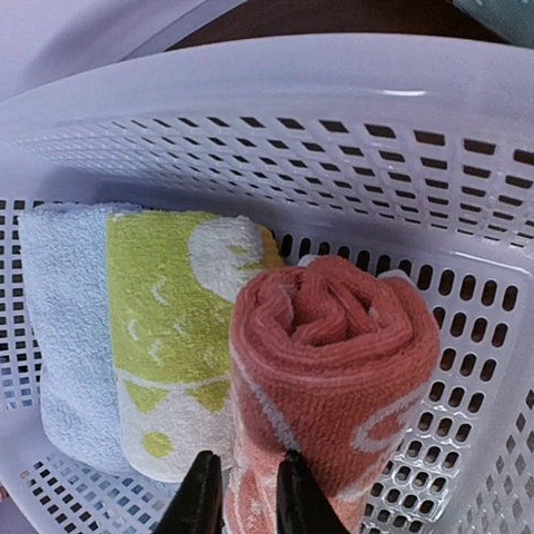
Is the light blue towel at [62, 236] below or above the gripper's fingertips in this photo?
above
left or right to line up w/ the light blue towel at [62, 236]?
left
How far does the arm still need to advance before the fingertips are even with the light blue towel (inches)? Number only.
4.6
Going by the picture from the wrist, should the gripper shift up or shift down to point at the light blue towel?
up
